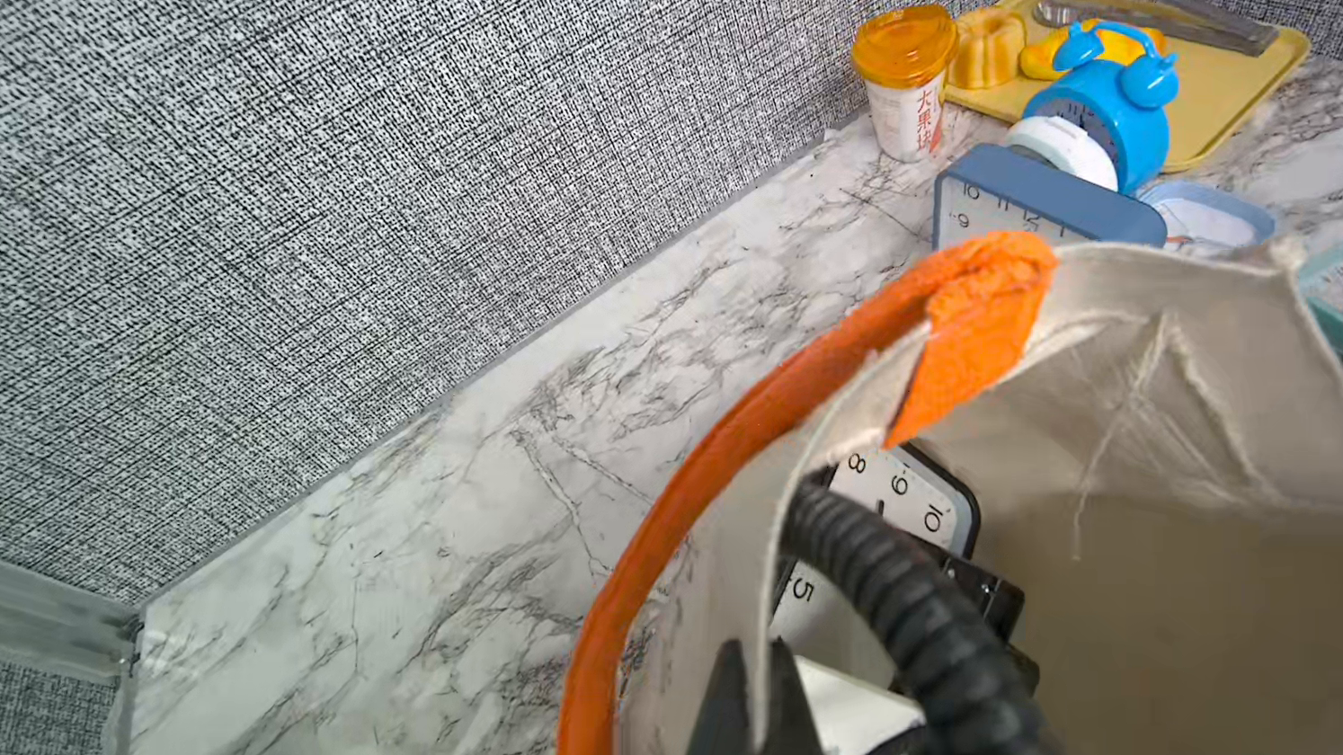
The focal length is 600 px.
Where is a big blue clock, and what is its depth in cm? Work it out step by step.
Location: (1116, 99)
Edges: (1060, 74), (1170, 132)
Apparent span = √((1170 − 1060)² + (132 − 74)²) = 124 px
Physical span ≈ 8.8 cm
Distance from the camera = focal length × physical span ÷ apparent span = 600 × 8.8 ÷ 124 = 42.6 cm
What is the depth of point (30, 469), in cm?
45.2
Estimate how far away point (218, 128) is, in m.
0.417
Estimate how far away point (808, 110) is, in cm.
68.3
